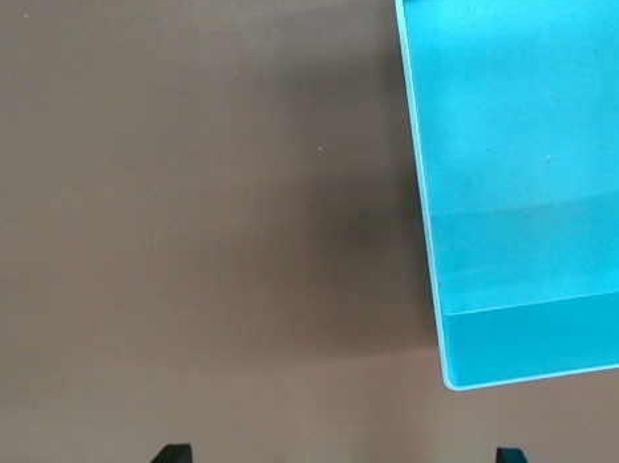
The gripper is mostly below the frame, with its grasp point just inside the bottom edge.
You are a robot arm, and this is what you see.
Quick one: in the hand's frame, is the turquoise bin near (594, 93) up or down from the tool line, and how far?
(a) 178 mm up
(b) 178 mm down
a
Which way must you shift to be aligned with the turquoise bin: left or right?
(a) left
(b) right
b
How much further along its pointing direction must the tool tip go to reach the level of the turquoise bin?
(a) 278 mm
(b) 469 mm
a
